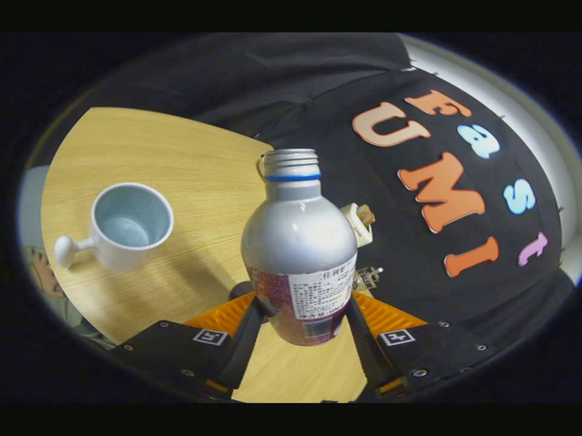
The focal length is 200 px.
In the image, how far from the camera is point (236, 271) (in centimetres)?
32.6

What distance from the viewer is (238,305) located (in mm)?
123

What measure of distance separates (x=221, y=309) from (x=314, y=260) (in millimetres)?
79

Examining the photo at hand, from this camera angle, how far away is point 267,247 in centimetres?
9.4

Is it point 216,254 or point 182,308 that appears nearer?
point 182,308

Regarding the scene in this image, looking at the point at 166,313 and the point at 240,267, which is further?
the point at 240,267

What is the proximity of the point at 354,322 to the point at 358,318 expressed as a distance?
0.01m

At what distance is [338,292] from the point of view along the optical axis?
0.11 meters

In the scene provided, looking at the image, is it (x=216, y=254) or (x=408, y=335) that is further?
(x=216, y=254)

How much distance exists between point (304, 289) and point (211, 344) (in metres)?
0.06

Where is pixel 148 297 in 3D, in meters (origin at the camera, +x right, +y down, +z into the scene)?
(-0.174, 0.107, 0.166)

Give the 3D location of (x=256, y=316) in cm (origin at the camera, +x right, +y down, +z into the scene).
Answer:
(-2.5, 7.9, 11.9)

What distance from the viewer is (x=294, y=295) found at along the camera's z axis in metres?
0.10

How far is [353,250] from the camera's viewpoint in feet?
0.34

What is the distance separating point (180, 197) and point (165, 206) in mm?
178

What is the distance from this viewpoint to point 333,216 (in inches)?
3.99

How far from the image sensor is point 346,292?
0.11 meters

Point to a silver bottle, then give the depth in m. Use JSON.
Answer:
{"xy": [297, 243], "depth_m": 0.091}

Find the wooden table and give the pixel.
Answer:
(174, 151)

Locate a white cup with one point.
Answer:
[125, 226]
